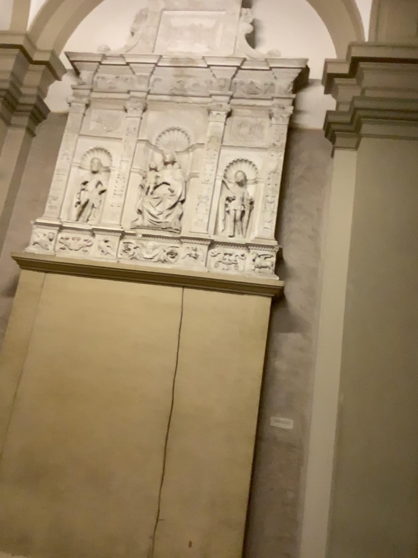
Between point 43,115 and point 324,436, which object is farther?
point 43,115

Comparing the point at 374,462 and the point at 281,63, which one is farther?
the point at 281,63

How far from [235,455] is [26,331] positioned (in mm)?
1961

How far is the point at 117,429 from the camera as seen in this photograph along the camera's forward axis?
351 centimetres

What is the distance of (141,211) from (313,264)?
5.10ft

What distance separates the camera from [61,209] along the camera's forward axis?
4133mm

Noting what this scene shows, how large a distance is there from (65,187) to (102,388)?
185 cm

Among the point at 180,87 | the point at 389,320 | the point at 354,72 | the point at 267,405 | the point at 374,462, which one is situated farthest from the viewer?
the point at 180,87

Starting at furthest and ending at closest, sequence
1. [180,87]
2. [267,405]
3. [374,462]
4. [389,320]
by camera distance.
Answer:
[180,87]
[267,405]
[389,320]
[374,462]

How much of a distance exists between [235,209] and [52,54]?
7.89 ft

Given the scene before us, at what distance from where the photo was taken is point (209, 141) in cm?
418

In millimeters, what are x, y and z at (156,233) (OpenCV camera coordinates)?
(-455, -378, 3941)

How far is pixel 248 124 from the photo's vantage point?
4188 mm

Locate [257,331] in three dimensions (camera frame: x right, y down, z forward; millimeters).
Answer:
(364, 417, 3568)

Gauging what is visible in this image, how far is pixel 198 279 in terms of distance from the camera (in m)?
3.71

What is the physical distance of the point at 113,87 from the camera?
443cm

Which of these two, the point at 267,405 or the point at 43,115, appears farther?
the point at 43,115

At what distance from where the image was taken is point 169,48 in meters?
4.39

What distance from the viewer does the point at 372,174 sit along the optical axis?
371 centimetres

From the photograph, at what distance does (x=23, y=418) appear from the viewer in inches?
142

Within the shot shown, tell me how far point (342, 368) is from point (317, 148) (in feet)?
6.65

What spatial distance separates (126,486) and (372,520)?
172 centimetres

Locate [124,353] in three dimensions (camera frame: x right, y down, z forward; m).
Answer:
(-0.68, 0.60, 3.66)
